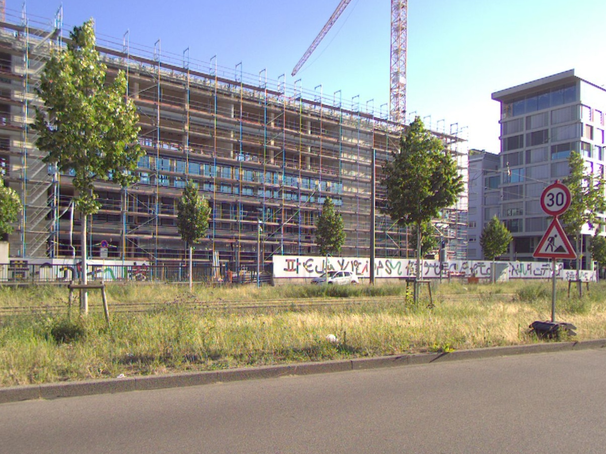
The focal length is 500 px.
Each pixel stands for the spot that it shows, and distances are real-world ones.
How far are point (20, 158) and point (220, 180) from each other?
2008 centimetres

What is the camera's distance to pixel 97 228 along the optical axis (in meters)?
43.5

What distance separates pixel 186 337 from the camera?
7987 millimetres

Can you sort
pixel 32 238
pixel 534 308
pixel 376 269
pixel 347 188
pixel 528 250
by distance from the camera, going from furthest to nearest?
pixel 347 188, pixel 376 269, pixel 32 238, pixel 534 308, pixel 528 250

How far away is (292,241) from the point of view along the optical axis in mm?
57226

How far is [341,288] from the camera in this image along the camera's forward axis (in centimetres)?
2790

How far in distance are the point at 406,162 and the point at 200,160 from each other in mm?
38505

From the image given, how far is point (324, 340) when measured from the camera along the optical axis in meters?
8.06

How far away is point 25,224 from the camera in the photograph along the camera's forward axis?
39.4 metres

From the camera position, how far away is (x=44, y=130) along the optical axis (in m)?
8.92

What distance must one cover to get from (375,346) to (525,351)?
2.63 m

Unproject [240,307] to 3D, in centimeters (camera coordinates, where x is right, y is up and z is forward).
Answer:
(-209, -256, 1617)

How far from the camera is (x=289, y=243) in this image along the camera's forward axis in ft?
189

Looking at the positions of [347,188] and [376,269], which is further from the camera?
[347,188]

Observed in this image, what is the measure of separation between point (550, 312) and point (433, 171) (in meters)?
4.64

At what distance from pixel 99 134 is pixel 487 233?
42296mm

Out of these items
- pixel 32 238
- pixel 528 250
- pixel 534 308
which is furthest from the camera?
pixel 32 238

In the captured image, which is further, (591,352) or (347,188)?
(347,188)

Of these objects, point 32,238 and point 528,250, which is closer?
point 528,250

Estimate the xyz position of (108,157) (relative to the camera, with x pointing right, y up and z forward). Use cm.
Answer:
(-369, 129, 913)

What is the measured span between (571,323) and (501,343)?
3088 millimetres

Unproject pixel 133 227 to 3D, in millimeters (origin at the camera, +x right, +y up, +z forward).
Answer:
(-16070, 64, 45345)

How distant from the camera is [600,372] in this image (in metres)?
7.24
